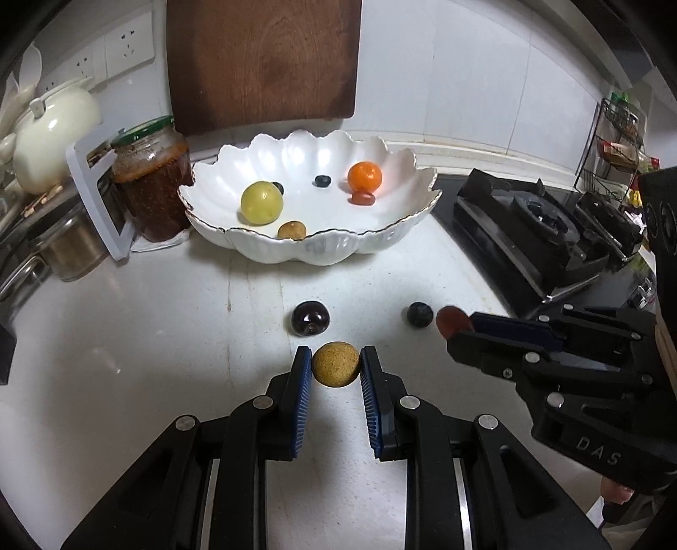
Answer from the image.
- Is the spot at pixel (501, 171) less than 20 cm from the camera?
(A) No
(B) Yes
- A
- Which one is closer to the lens, the spot at pixel (438, 257) or the spot at pixel (381, 200), in this image?
(A) the spot at pixel (381, 200)
(B) the spot at pixel (438, 257)
- B
- Determine whether the spot at pixel (529, 160) or the spot at pixel (168, 229) is closer to the camera.
(A) the spot at pixel (529, 160)
(B) the spot at pixel (168, 229)
- B
- How far back from the lens is the spot at pixel (351, 199)?
(A) 4 cm
(B) 31 cm
(C) 15 cm
(D) 7 cm
- B
- From the camera, how far is the spot at pixel (477, 113)?
(A) 38 cm
(B) 80 cm
(C) 171 cm
(D) 18 cm
- A
- Distance from the spot at pixel (168, 229) to the spot at pixel (381, 200)?
(A) 48 cm
(B) 27 cm
- B
